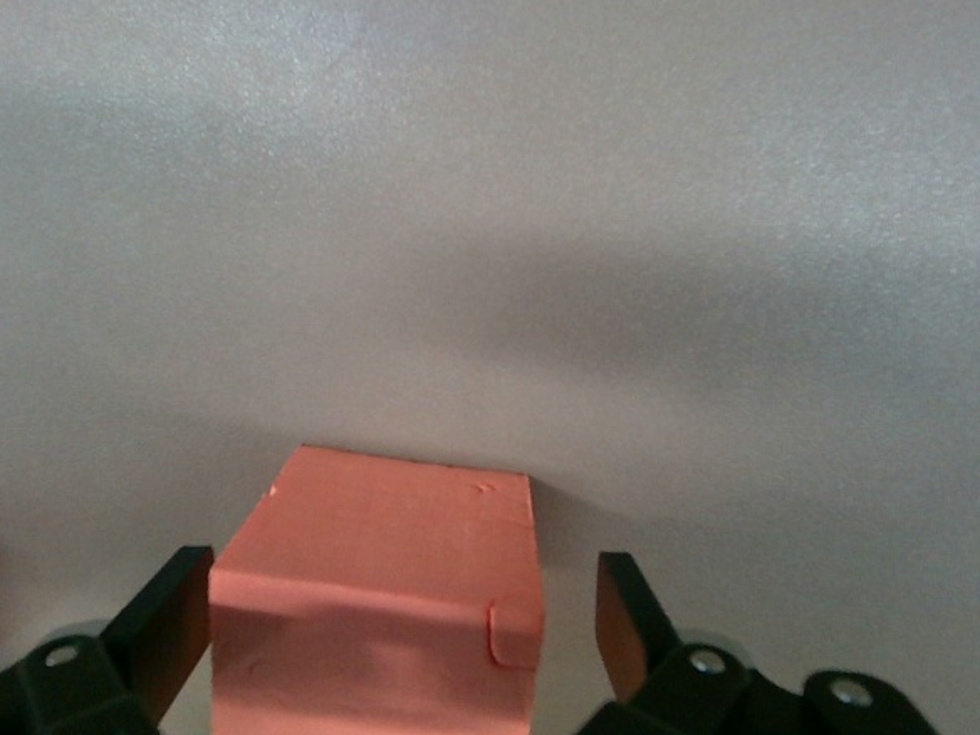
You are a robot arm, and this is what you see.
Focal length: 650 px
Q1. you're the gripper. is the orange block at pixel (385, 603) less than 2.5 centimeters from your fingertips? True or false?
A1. false

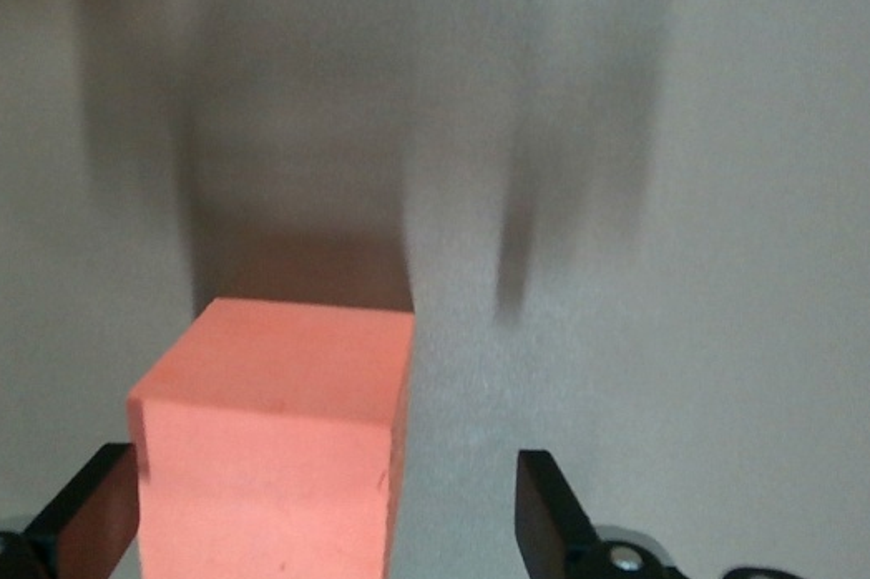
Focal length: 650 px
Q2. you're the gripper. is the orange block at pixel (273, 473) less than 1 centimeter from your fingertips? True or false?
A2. false

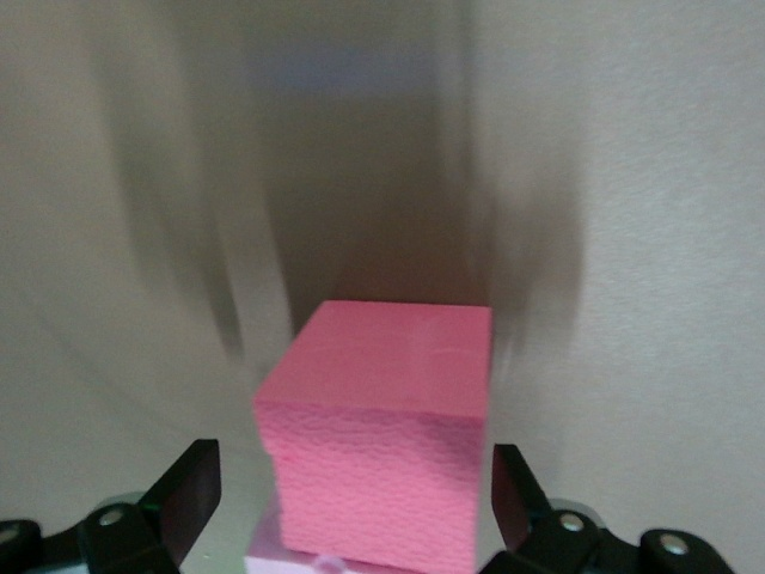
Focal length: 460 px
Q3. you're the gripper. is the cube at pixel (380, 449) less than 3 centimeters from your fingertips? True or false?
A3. false

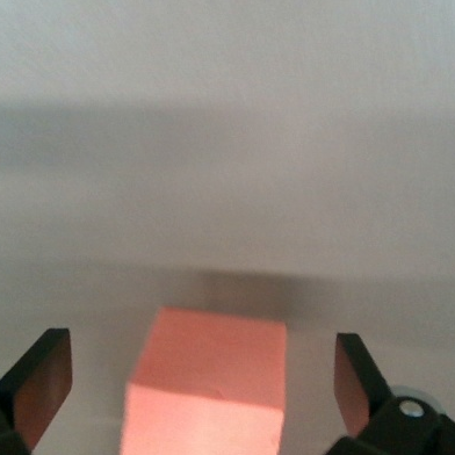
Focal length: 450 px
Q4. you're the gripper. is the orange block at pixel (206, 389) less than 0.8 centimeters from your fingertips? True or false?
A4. false

